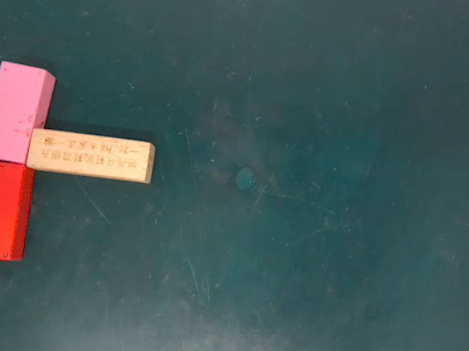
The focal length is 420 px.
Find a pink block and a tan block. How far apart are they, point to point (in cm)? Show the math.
Pink block: at (22, 94), depth ≈ 28.3 cm
Tan block: at (63, 152), depth ≈ 28.2 cm
Gap in the image plane ≈ 4.6 cm
Depth gap = 28.3 − 28.2 = 0.1 cm
Distance = √(gap in the image plane² + depth gap²) = √(4.6² + 0.1²) = 4.6 cm
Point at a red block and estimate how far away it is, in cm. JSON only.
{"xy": [1, 198], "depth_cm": 27.4}
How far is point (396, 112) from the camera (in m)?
0.329
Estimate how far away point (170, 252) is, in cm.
29.6
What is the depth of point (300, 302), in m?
0.303
